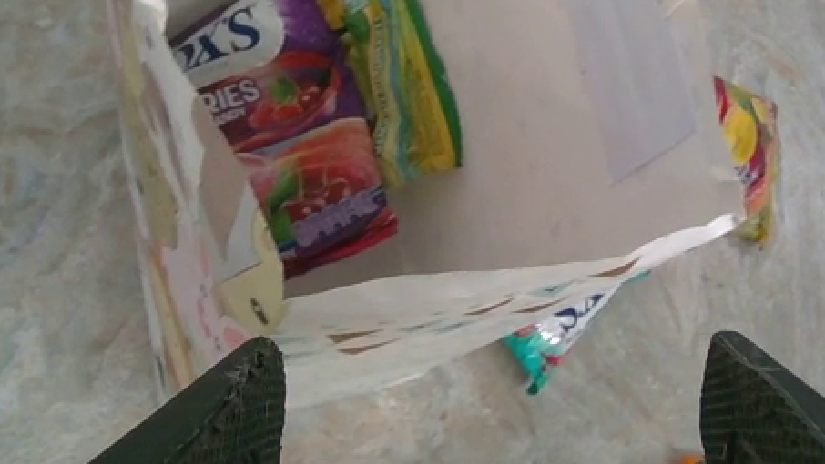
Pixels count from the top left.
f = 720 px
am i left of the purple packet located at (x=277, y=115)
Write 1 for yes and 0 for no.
0
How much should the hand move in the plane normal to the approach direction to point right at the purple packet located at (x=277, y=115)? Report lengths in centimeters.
9.9 cm left / 7.6 cm down
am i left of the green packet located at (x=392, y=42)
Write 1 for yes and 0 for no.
0
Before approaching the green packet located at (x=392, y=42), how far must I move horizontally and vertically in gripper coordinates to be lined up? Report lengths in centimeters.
4.4 cm left / 4.3 cm down
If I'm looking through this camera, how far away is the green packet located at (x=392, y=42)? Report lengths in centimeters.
32.7 cm
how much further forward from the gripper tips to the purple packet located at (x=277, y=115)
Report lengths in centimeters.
22.9 cm
